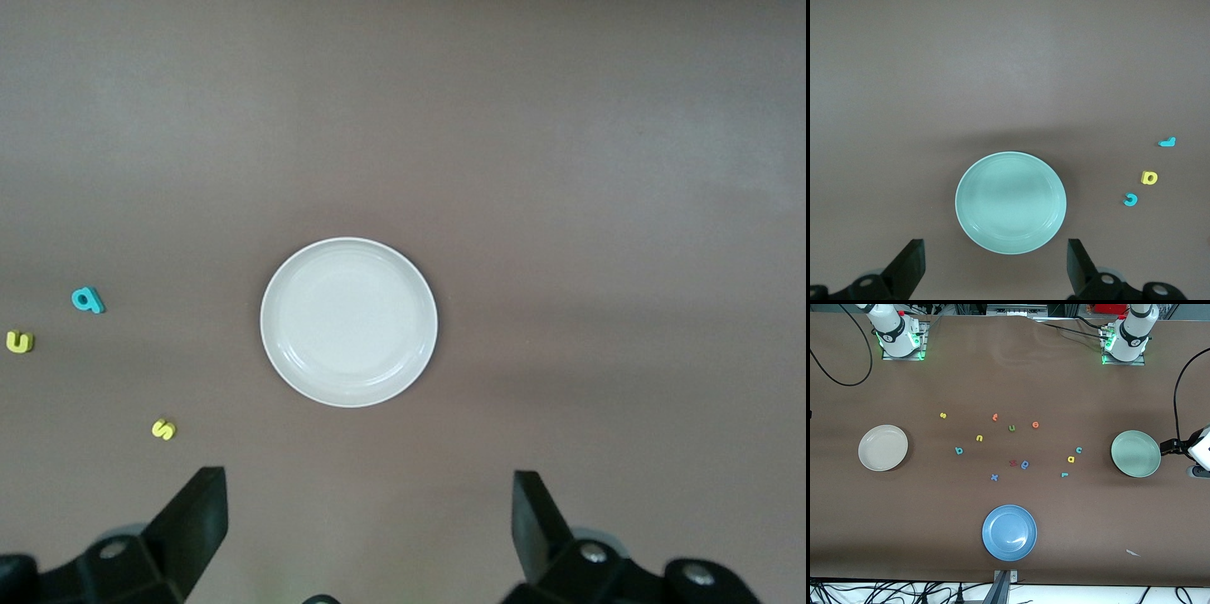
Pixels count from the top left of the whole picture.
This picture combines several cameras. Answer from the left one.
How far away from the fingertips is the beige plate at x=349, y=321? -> I estimate 0.411 meters.
